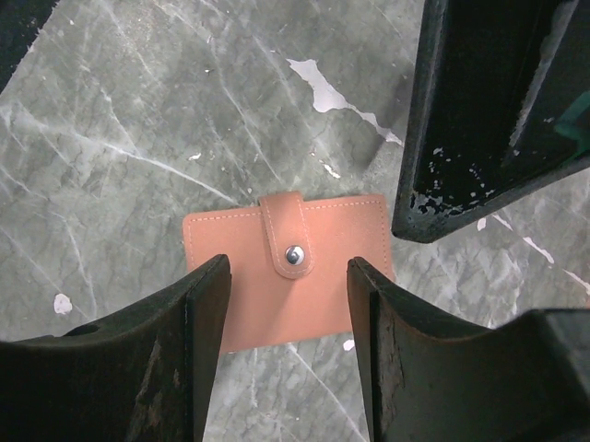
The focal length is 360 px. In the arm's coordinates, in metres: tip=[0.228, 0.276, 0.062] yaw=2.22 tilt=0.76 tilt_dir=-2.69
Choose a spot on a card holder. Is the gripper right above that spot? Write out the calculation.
Card holder: pixel (295, 276)
Going straight down, the gripper lands at: (284, 244)
Error right in the picture: about 0.005 m
Error up in the picture: about -0.016 m
Picture right, in the arm's axes = (cos(yaw), sin(yaw)) = (cos(2.22), sin(2.22)) = (-0.605, 0.797)
Picture up, in the arm's axes = (-sin(yaw), cos(yaw)) = (-0.797, -0.605)
Move = error right * picture right + error up * picture up = 0.005 * (-0.605, 0.797) + (-0.016) * (-0.797, -0.605) = (0.010, 0.014) m
Target = tip + move = (0.228, 0.276) + (0.010, 0.014) = (0.238, 0.290) m
Length of the move = sqrt(0.010^2 + 0.014^2) = 0.017 m
Lined up (within 0.02 m)? 0.017 < 0.02, so yes
